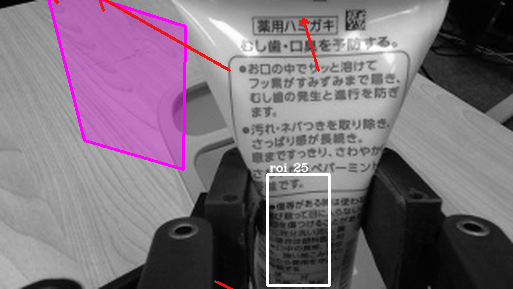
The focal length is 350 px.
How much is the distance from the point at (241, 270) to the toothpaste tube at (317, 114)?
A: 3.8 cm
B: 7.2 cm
A
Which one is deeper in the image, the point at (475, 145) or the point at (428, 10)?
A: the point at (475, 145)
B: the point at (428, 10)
A
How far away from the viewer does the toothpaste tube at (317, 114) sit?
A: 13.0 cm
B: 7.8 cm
B
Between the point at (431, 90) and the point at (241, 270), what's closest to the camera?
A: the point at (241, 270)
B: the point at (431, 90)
A
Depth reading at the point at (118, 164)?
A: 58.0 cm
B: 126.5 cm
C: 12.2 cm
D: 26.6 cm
D
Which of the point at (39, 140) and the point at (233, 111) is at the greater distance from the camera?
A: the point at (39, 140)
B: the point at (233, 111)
A
